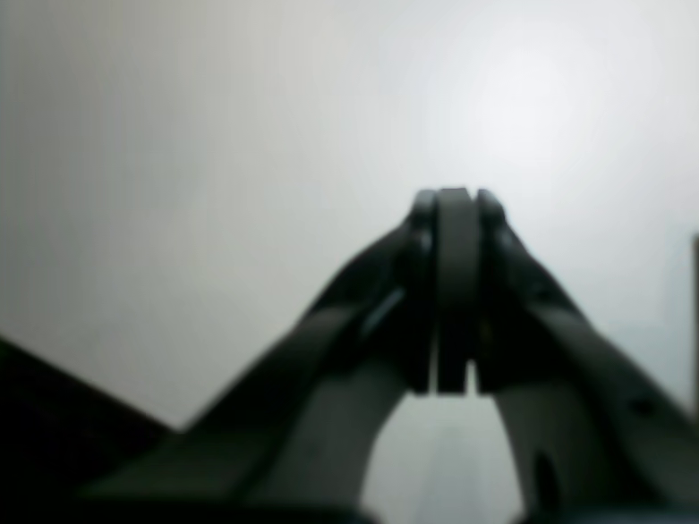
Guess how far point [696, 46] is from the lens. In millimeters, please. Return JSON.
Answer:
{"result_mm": 192}
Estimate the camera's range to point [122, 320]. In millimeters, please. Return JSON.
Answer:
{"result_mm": 176}
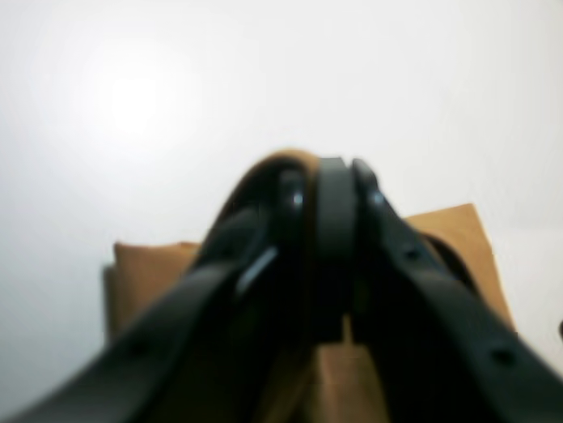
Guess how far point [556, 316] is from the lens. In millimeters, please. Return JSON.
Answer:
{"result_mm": 314}
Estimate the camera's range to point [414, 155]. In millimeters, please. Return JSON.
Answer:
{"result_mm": 294}
